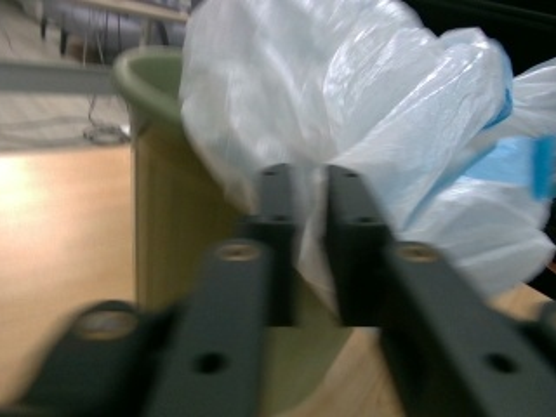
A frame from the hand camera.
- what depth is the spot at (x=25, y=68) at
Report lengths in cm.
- 161.7 centimeters.
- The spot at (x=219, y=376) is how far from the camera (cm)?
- 4.9 centimeters.
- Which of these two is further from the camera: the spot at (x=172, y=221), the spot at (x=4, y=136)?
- The spot at (x=4, y=136).
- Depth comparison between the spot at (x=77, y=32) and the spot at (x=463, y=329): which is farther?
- The spot at (x=77, y=32).
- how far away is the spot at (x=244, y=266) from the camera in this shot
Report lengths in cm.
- 7.2 centimeters.
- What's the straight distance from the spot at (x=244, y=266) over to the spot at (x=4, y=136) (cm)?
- 220.0 centimeters.
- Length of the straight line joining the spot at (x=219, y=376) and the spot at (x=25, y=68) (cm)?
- 199.7 centimeters.
